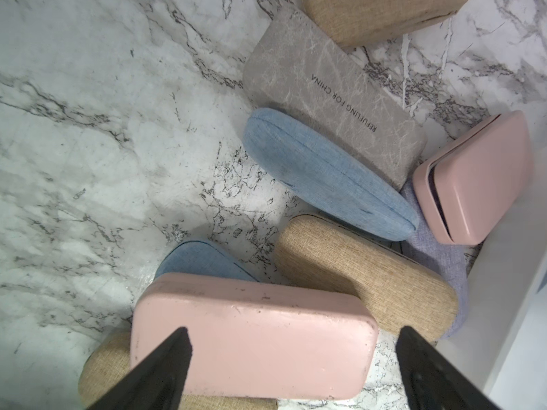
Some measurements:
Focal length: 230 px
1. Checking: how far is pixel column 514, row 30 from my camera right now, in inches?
9.3 in.
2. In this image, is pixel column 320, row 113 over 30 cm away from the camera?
No.
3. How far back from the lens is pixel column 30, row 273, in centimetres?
19.0 cm.
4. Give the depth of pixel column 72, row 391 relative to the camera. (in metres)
0.201 m.
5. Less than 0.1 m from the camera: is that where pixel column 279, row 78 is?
No.
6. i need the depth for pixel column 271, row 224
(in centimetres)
21.5 cm.
